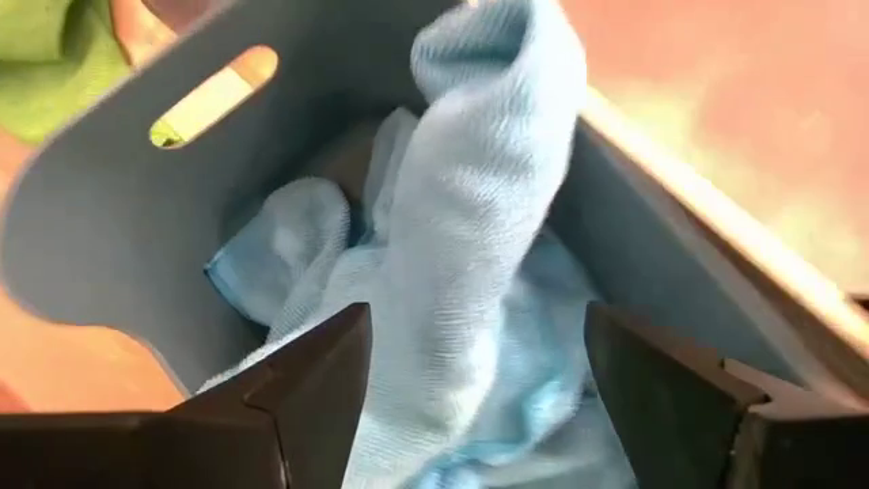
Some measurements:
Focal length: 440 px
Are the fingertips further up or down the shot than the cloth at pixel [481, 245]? down
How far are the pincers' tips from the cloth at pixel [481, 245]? 2.3cm
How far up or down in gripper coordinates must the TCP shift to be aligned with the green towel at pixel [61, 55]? up 7.0cm
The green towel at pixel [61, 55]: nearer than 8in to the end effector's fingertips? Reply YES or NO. NO
